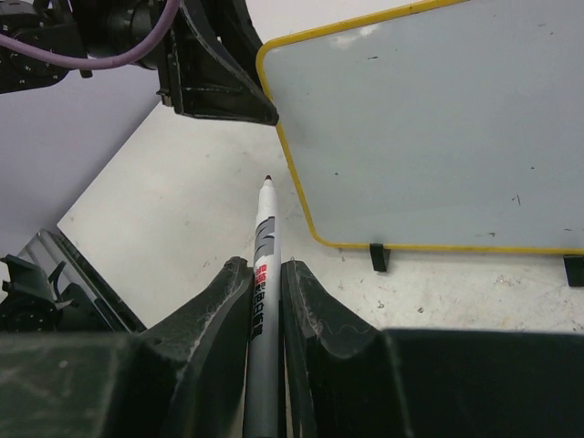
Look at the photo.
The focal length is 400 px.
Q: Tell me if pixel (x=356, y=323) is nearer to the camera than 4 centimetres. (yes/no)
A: No
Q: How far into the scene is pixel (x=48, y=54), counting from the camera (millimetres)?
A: Its depth is about 286 millimetres.
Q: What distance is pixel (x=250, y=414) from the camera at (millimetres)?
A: Approximately 93 millimetres.
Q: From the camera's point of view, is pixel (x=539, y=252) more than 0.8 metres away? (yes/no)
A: No
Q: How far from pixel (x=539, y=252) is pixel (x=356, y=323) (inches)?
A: Around 12 inches, point to point.
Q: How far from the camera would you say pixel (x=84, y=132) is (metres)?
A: About 0.71 metres.
